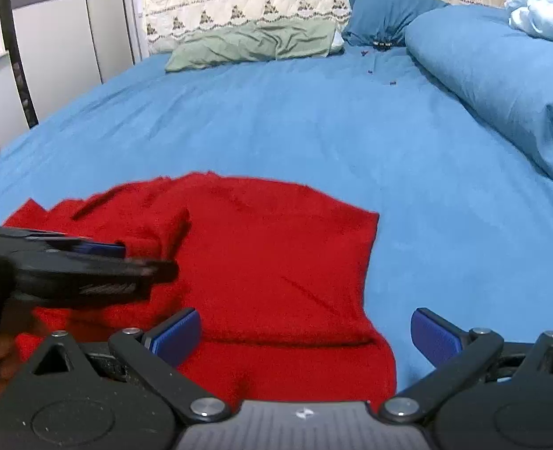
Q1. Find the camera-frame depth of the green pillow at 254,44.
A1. 101.5 cm.

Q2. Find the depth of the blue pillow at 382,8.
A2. 102.5 cm.

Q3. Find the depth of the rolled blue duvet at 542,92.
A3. 28.2 cm.

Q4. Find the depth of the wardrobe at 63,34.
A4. 102.3 cm.

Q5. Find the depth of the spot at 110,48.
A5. 138.0 cm.

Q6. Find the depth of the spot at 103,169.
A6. 47.5 cm.

